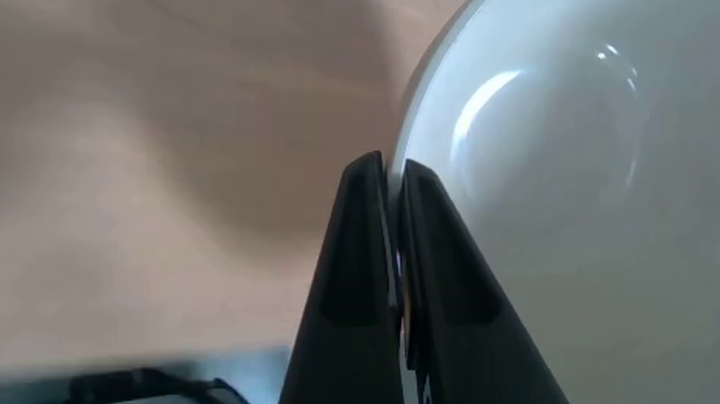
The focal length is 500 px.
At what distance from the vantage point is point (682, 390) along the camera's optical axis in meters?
0.145

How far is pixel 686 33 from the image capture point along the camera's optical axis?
0.450 ft

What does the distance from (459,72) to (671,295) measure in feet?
0.324

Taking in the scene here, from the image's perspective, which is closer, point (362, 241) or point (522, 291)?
point (362, 241)

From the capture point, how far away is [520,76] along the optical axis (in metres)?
0.147

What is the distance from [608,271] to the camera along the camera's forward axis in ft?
0.537

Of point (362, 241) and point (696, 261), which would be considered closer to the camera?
point (362, 241)

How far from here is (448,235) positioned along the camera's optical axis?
92 mm

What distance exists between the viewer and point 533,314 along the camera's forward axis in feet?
0.520

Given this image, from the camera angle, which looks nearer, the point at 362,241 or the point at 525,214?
the point at 362,241

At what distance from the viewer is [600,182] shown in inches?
6.37

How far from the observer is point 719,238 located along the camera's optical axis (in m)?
0.155

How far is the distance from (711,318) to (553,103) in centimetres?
8.1

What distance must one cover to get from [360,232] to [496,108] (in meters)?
0.079

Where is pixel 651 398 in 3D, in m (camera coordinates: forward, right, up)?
(0.146, 0.085, -0.057)

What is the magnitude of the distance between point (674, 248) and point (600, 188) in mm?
30

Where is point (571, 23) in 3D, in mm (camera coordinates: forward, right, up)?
(137, 58, 49)

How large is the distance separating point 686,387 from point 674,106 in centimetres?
8.3

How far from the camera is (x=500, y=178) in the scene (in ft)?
0.516

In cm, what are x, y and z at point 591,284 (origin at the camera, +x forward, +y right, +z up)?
(16.3, 7.5, -2.7)
